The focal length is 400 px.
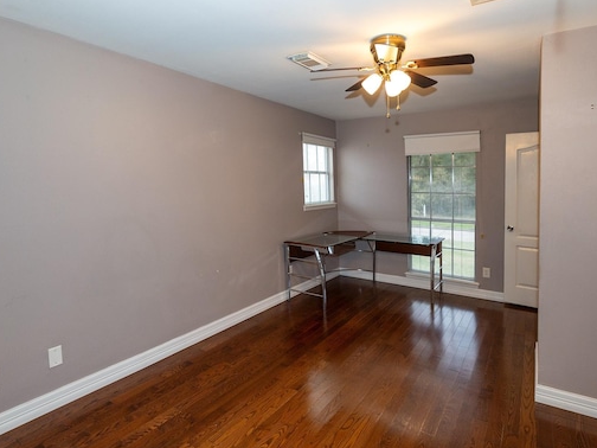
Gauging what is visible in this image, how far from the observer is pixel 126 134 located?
2883 millimetres

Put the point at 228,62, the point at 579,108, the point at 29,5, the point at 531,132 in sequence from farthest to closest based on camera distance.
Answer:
the point at 531,132
the point at 228,62
the point at 579,108
the point at 29,5

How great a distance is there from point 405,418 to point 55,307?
2302 mm

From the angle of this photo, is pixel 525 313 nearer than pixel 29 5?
No

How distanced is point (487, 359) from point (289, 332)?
1672mm

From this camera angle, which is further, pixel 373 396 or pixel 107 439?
pixel 373 396

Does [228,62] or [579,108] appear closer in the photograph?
[579,108]

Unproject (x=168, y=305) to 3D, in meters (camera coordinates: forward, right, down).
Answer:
(3.26, -1.08, 0.68)

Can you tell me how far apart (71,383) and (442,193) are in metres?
4.50

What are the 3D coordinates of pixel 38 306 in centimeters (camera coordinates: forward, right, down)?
(237, -161, 51)

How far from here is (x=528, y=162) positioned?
4.43 meters

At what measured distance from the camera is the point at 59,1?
2.03m

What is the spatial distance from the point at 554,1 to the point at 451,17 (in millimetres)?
481

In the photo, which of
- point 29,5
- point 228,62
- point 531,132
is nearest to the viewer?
point 29,5

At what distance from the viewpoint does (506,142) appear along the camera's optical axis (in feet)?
15.0

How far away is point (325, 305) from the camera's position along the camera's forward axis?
180 inches

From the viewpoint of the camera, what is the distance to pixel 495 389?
2811 millimetres

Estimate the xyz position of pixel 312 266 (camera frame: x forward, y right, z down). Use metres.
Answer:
(5.30, 0.17, 0.56)

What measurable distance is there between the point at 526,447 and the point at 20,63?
3.55 meters

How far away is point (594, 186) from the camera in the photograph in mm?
2459

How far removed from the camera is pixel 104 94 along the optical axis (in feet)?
8.97

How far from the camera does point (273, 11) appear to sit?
222 centimetres

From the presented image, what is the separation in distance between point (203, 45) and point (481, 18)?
1694 mm
